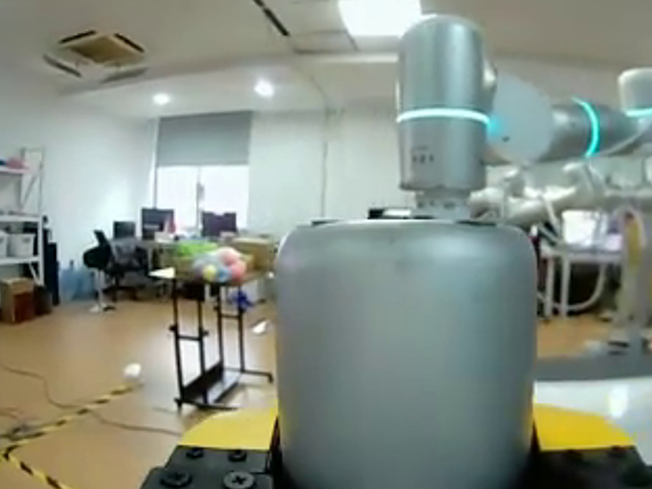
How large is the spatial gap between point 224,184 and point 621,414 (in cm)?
525.2

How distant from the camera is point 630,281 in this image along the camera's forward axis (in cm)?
191.7

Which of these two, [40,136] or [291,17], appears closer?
[291,17]

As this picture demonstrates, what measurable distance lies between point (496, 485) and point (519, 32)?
12.588 feet

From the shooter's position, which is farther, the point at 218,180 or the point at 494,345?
the point at 218,180

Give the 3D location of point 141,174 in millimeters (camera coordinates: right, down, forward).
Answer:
(-2655, -933, 5855)

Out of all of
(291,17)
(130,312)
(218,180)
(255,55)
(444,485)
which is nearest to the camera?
(444,485)

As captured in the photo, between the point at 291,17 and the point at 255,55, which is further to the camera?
the point at 255,55

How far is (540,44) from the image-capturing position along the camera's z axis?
3254 mm

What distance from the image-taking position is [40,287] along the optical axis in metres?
3.907

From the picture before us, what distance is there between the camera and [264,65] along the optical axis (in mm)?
4132

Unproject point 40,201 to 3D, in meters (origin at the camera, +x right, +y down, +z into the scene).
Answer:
(-3.179, -0.399, 4.128)

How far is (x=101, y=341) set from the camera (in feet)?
11.033

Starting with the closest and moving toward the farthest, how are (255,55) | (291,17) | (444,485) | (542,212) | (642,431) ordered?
(444,485), (642,431), (542,212), (291,17), (255,55)

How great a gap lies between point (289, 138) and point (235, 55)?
135.6cm

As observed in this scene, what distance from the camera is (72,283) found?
4831 millimetres

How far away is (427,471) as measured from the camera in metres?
0.068

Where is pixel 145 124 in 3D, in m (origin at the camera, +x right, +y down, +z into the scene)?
(-2.644, -1.639, 5.816)

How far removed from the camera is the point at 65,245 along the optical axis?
15.559ft

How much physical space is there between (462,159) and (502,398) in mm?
372

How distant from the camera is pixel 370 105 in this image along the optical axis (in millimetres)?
4916

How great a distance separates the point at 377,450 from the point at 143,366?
3.227m

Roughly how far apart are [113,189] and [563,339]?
556.4 centimetres
